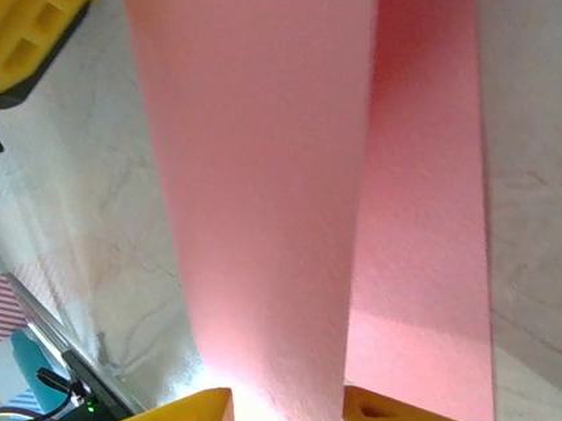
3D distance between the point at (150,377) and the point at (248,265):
184 millimetres
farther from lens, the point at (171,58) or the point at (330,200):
the point at (171,58)
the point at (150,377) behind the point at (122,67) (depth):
141 millimetres
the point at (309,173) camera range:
107 millimetres
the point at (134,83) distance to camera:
153 millimetres
